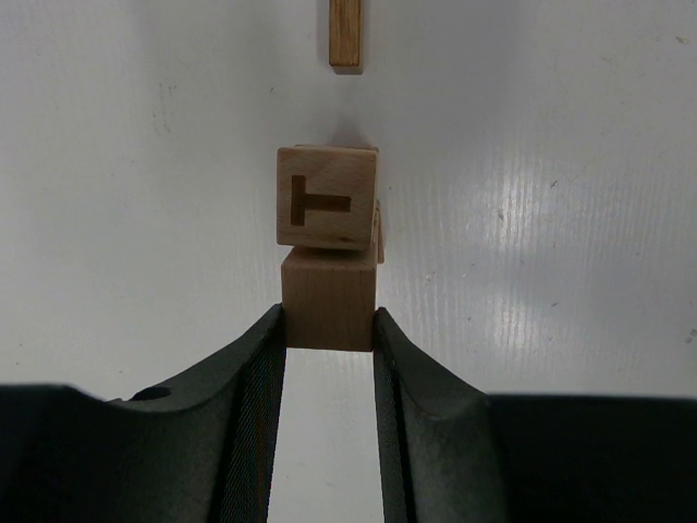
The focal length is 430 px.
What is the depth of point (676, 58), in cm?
21.3
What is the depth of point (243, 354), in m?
0.098
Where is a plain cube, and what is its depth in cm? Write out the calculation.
Pixel: (329, 300)
Edge pixels: (282, 289), (375, 289)
Apparent span = 375 − 282 = 93 px
Real span ≈ 3.0 cm
Depth = focal length × real span ÷ apparent span = 430 × 3.0 ÷ 93 = 13.9 cm
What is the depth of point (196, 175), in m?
0.251
